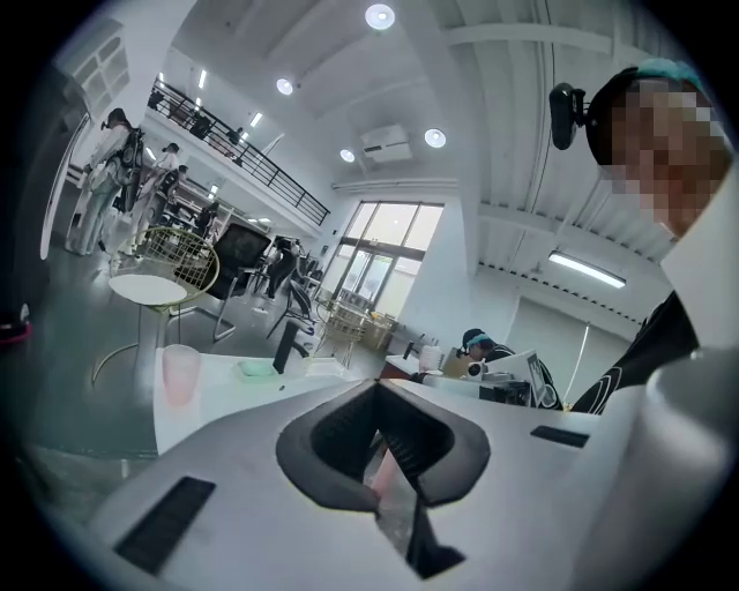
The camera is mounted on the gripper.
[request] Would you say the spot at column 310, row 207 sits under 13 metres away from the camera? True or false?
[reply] True.
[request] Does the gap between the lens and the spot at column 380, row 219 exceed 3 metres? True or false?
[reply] True.
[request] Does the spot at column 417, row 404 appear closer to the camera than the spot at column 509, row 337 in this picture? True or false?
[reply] True.
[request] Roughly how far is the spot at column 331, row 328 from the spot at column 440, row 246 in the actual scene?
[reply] ~3.20 metres.
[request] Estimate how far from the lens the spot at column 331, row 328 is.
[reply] ~3.42 metres.
